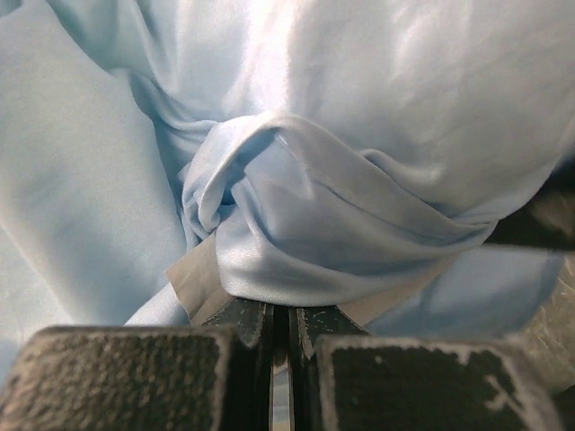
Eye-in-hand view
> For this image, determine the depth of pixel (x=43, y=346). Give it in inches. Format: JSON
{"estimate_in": 1.3}
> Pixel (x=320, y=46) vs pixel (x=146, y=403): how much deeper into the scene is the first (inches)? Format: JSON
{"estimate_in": 3.8}
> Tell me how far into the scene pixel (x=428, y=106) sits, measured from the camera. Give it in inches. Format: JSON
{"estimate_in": 5.0}
